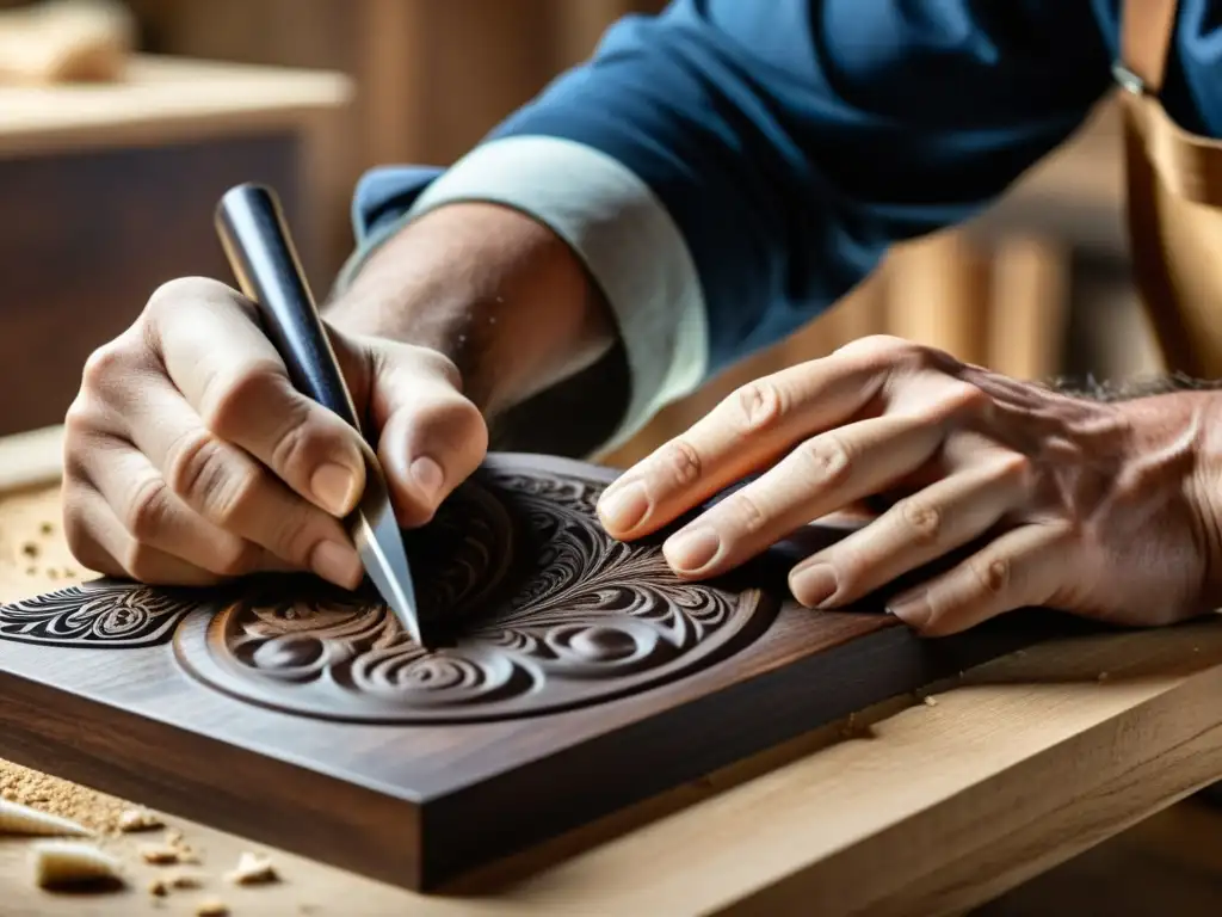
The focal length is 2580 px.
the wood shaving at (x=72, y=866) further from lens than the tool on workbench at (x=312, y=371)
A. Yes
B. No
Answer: B
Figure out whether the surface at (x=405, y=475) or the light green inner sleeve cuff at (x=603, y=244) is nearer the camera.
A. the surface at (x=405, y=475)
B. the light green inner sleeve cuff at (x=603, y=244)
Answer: A
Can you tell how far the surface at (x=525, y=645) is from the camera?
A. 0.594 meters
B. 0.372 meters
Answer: A
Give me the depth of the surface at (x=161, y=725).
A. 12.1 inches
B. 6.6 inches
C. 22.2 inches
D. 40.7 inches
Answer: C
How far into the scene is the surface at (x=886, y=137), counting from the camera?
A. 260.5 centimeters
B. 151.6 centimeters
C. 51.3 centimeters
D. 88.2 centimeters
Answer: D
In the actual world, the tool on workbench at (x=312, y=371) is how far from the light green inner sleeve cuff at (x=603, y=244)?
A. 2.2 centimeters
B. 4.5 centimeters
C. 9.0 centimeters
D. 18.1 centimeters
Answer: D
